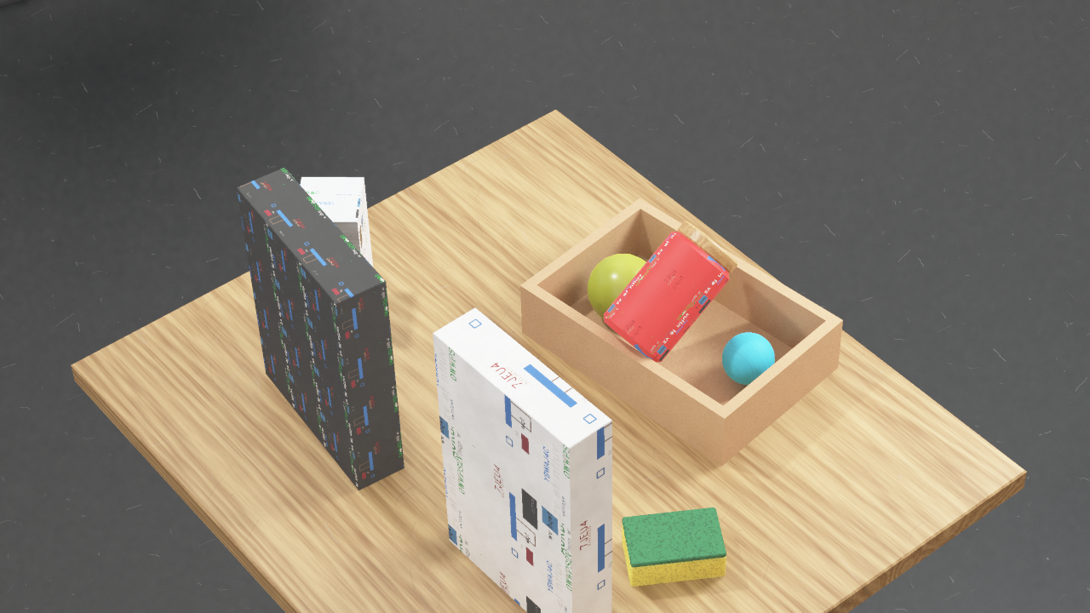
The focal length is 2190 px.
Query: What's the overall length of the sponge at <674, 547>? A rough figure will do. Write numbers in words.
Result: ten centimetres
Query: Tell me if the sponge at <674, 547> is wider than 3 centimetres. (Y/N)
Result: Y
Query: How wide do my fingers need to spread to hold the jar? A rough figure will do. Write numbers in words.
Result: eight centimetres
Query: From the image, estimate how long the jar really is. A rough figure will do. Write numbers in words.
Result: fourteen centimetres
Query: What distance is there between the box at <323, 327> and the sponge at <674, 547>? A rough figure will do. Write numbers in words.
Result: forty-two centimetres
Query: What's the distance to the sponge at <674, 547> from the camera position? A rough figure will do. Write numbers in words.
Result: two hundred twenty-three centimetres
